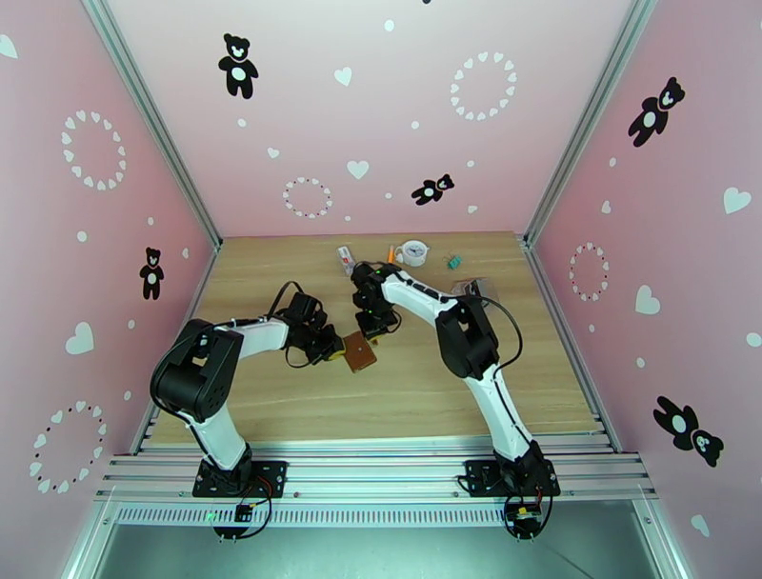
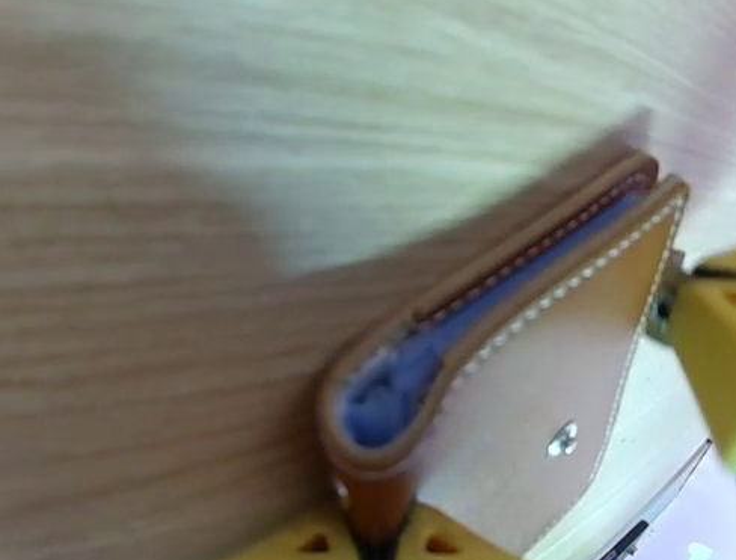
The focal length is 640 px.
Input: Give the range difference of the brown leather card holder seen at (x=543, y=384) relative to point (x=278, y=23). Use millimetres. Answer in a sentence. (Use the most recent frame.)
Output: Along the optical axis, the brown leather card holder seen at (x=543, y=384) is offset behind point (x=278, y=23) by 49 millimeters.
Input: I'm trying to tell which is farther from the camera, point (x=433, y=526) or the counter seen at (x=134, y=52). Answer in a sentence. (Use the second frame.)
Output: Between the counter seen at (x=134, y=52) and point (x=433, y=526), the one that lies farther from the camera is point (x=433, y=526).
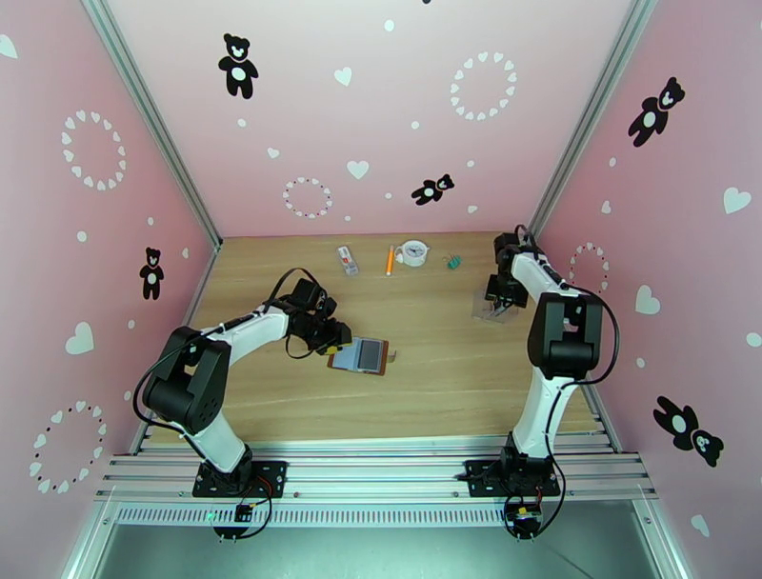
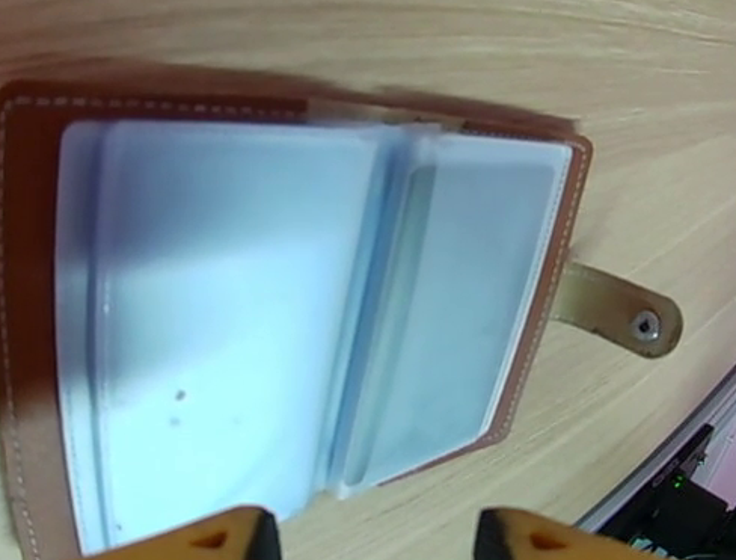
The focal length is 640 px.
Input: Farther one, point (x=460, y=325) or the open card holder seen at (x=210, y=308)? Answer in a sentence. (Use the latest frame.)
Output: In terms of distance to the camera, between point (x=460, y=325) and the open card holder seen at (x=210, y=308) the larger belongs to point (x=460, y=325).
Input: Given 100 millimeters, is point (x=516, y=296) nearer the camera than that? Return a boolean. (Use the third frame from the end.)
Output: true
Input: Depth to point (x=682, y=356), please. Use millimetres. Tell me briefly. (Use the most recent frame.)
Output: Looking through the camera, point (x=682, y=356) is about 357 millimeters away.
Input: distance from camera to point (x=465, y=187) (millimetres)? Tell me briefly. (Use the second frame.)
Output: Along the camera's viewing axis, point (x=465, y=187) is 77 millimeters out.
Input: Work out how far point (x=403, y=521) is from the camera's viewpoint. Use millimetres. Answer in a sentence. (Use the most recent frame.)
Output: Seen from the camera, point (x=403, y=521) lies at a depth of 213 millimeters.
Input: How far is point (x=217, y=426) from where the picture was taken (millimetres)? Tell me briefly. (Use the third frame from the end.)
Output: The depth of point (x=217, y=426) is 70 millimeters.
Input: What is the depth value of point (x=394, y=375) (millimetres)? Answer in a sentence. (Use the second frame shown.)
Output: Seen from the camera, point (x=394, y=375) lies at a depth of 76 millimeters.
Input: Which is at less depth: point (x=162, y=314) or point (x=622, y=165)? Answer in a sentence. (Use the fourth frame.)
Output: Of point (x=162, y=314) and point (x=622, y=165), the shallower in depth is point (x=162, y=314).
